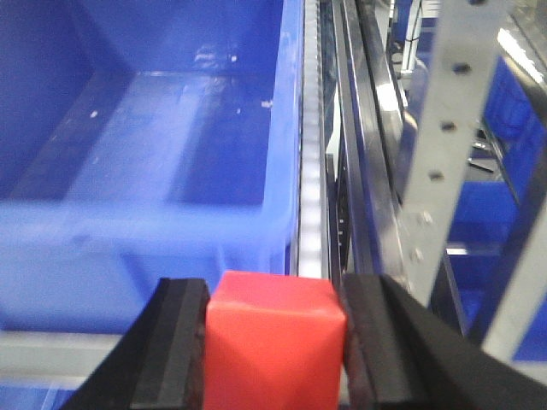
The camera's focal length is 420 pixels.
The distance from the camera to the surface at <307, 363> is 98 millimetres.
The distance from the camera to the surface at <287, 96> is 320 millimetres.
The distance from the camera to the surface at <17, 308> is 331 millimetres.
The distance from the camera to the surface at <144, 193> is 492 millimetres.
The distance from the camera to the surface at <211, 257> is 270 millimetres.
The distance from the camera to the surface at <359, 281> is 107 millimetres.
